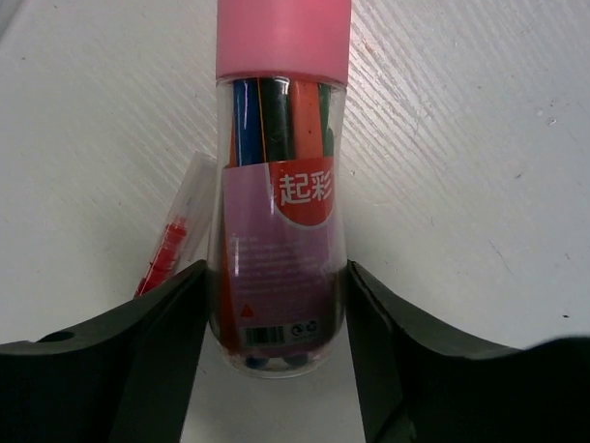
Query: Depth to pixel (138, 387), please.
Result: 7.9 cm.
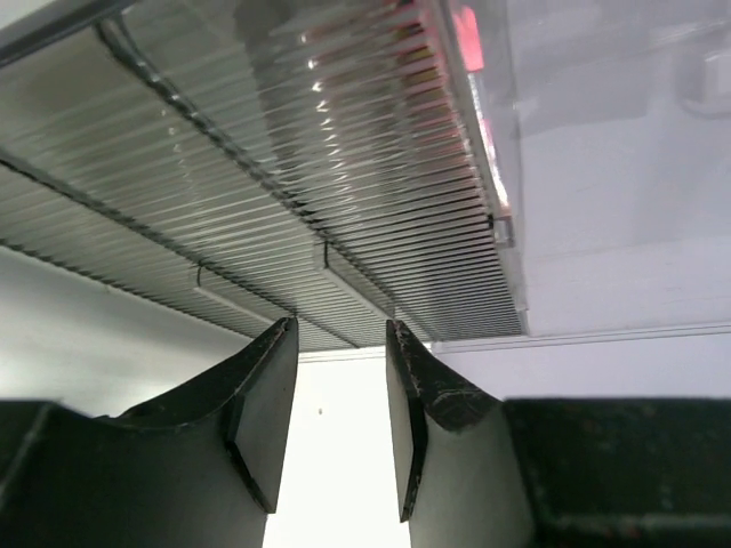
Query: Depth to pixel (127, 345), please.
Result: 19.4 cm.
